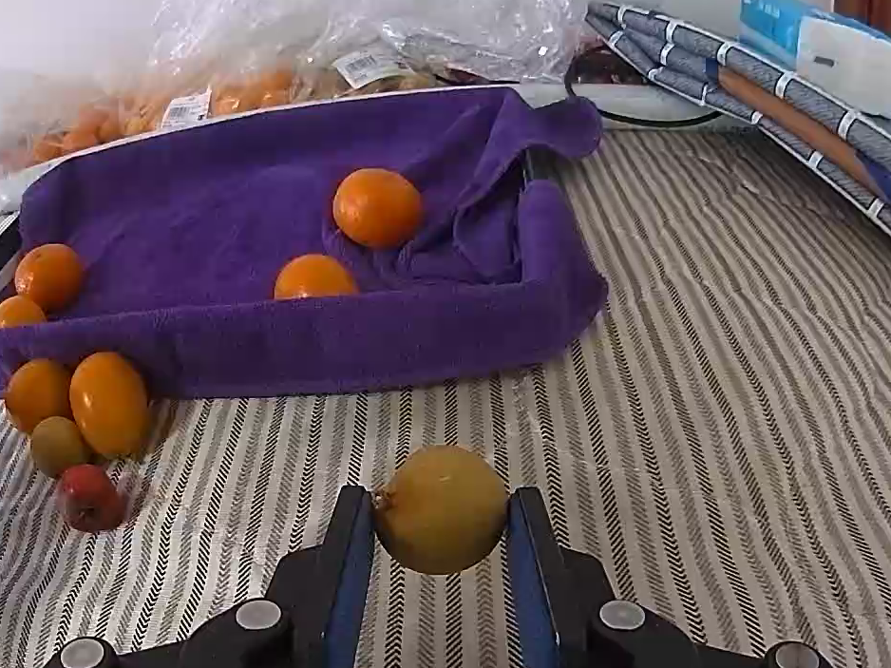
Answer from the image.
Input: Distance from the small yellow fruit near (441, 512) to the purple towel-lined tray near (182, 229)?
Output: approximately 27.5cm
